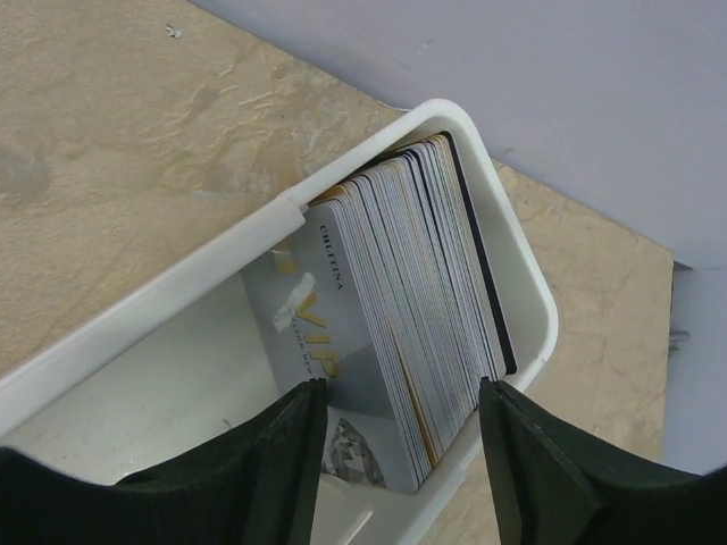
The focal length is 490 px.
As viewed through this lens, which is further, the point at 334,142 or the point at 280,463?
the point at 334,142

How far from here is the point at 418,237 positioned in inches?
5.84

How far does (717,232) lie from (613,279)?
7.8 centimetres

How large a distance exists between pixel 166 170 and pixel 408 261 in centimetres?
8.4

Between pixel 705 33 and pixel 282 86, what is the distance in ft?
0.474

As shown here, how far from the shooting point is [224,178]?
0.175 m

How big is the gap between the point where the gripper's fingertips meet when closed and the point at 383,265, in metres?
0.040

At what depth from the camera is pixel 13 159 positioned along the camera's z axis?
14.3cm

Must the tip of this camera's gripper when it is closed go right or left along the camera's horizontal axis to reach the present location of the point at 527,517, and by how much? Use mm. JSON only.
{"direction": "right", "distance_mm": 17}

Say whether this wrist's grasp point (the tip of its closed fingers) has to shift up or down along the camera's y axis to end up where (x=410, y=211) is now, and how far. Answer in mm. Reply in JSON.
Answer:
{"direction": "up", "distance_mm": 56}

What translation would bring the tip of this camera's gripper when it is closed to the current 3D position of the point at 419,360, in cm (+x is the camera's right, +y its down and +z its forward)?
(0.5, -1.1, 0.4)

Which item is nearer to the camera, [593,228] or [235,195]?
[235,195]

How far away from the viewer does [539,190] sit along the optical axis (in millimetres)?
275

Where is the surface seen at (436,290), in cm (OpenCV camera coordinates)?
(2.3, 0.5, 15.2)

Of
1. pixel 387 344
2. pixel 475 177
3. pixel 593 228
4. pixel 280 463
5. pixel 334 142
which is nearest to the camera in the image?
pixel 280 463

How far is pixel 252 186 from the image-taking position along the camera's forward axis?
18.0cm

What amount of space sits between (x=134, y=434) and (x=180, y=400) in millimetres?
15

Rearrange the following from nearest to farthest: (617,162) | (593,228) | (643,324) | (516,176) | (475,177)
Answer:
(475,177)
(617,162)
(516,176)
(593,228)
(643,324)

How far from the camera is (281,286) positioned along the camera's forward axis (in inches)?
6.44

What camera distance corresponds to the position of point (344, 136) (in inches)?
7.98

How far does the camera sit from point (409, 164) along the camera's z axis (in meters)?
0.148

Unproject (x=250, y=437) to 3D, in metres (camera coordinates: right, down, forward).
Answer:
(-0.021, 0.031, 0.095)

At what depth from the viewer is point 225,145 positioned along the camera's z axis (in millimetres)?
175

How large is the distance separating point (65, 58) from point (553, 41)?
15.3 centimetres

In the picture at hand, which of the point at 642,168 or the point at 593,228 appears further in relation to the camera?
the point at 593,228

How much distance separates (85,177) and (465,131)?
0.118 metres

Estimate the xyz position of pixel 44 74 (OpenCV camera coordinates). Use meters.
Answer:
(-0.089, -0.056, 0.147)
